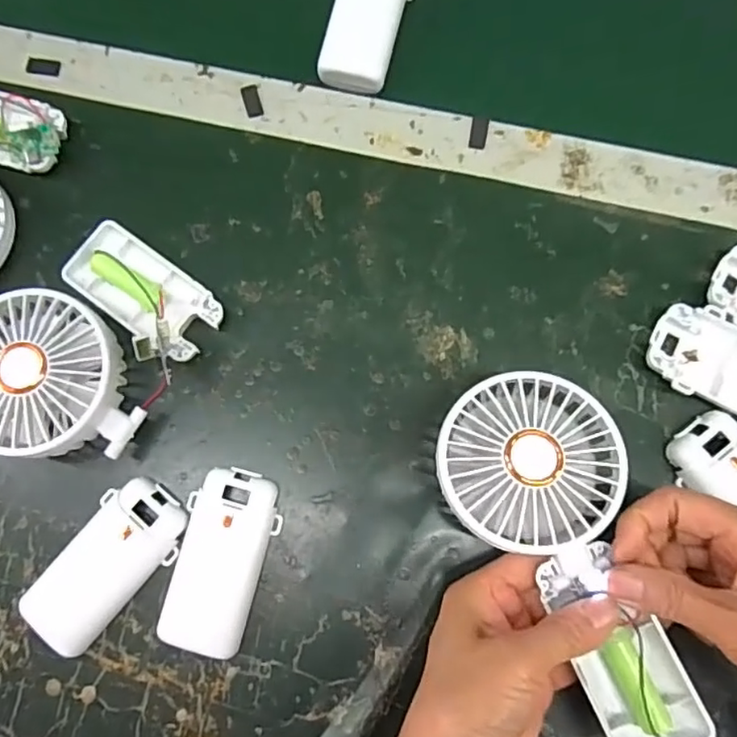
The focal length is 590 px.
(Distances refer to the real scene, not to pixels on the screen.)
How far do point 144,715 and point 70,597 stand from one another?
72 mm

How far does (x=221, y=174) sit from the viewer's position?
36.5cm

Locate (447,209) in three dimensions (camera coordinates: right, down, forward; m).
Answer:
(0.046, -0.097, 0.364)

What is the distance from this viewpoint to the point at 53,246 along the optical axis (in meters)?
0.351

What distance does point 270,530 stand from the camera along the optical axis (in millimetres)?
316

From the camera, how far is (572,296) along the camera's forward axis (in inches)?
14.08

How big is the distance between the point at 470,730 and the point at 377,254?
247 millimetres

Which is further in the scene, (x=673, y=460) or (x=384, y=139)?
(x=384, y=139)

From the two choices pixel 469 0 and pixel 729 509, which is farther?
pixel 469 0

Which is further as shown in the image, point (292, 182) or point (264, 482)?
point (292, 182)

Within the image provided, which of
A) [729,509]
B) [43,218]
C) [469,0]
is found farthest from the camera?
[469,0]

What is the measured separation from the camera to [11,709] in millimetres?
296

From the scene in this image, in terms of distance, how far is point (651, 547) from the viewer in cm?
29.8

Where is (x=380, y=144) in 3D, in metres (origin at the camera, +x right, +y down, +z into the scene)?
(0.005, -0.141, 0.372)

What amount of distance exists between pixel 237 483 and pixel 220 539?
1.17 inches

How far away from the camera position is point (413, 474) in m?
0.328

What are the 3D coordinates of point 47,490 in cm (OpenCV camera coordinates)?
(-18.2, 6.9, 31.8)

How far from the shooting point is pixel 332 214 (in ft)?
1.184

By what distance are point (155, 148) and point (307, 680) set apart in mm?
327

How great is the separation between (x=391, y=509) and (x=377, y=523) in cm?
1.1

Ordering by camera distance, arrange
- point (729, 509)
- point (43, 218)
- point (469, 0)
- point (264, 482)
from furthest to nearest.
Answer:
point (469, 0), point (43, 218), point (264, 482), point (729, 509)

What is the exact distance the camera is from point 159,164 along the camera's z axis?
0.367m

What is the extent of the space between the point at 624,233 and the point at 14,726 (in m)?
0.438
